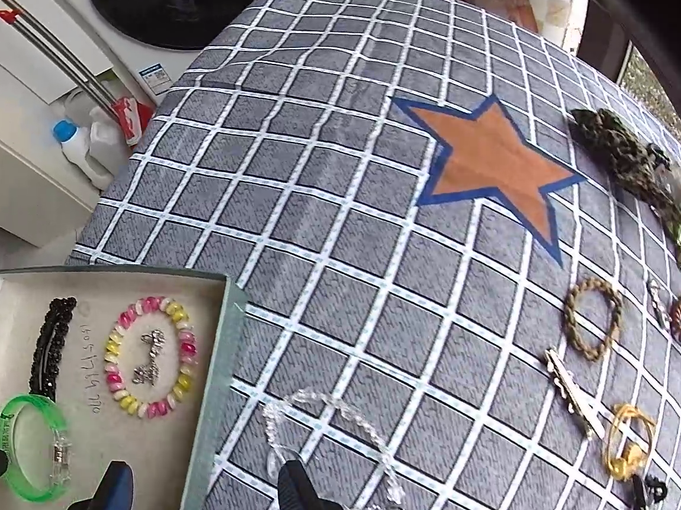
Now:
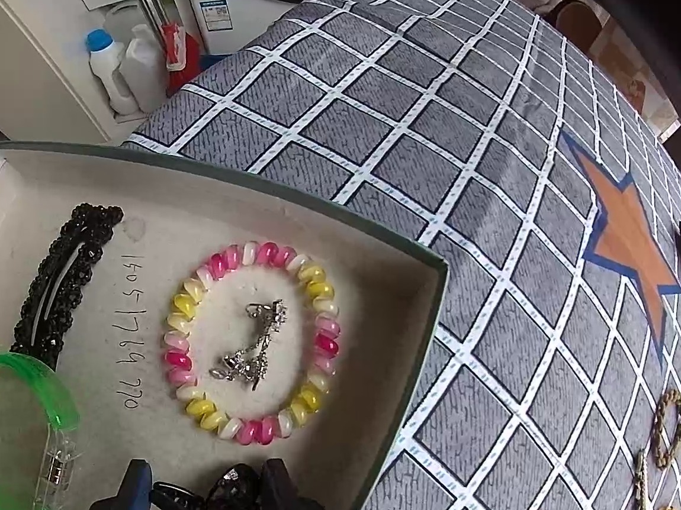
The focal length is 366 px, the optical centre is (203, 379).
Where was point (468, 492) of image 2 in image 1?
[322, 422]
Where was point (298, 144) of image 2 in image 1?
[169, 221]
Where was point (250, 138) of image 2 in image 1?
[141, 227]
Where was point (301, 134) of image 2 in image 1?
[171, 213]
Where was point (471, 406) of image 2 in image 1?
[306, 359]
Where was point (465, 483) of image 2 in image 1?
[317, 416]
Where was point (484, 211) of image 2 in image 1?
[301, 215]
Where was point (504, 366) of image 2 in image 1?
[331, 323]
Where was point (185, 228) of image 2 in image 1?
[108, 301]
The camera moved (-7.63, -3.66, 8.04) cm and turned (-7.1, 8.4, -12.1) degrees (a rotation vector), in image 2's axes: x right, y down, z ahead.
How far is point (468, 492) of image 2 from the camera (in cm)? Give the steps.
In image 1: (322, 422)
Lens distortion: too large to triangulate
Estimated depth ≈ 11.5 cm
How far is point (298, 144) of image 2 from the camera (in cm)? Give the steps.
In image 1: (169, 221)
Lens distortion: too large to triangulate
Estimated depth ≈ 14.3 cm
